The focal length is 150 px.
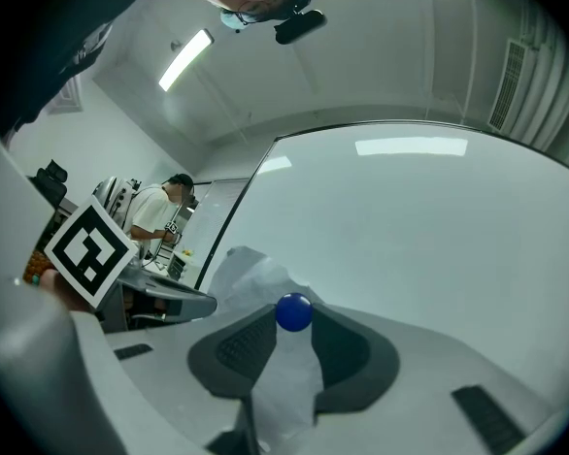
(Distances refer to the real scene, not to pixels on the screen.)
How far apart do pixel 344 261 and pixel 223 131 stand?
321.5cm

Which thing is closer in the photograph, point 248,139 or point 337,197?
point 337,197

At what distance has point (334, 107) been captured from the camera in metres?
1.469

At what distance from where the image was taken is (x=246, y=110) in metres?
1.915

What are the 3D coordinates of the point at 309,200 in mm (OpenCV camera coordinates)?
(47, -53, 278)

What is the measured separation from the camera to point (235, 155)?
2.603m

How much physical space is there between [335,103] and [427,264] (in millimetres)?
2060

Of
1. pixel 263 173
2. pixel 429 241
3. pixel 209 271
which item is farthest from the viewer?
pixel 263 173

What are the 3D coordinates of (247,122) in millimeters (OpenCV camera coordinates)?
(-646, -1764, 2155)

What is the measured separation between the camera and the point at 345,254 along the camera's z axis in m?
0.197

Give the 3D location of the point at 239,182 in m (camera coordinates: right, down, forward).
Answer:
(-0.670, -0.661, 2.092)

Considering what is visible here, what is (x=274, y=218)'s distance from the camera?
298mm

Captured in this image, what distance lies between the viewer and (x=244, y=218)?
343 mm

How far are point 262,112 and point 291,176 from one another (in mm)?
2264

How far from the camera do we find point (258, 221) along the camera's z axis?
0.315 meters

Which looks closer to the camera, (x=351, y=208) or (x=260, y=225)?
(x=351, y=208)

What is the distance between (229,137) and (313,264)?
320.8 cm

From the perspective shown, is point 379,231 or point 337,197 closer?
point 379,231

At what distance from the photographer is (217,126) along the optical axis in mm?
2369

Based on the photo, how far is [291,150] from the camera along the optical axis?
40.1cm

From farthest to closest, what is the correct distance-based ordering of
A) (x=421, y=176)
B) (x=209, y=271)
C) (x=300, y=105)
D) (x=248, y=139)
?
1. (x=248, y=139)
2. (x=300, y=105)
3. (x=209, y=271)
4. (x=421, y=176)

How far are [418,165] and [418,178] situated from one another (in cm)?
3.7

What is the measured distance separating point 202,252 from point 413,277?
1.970m
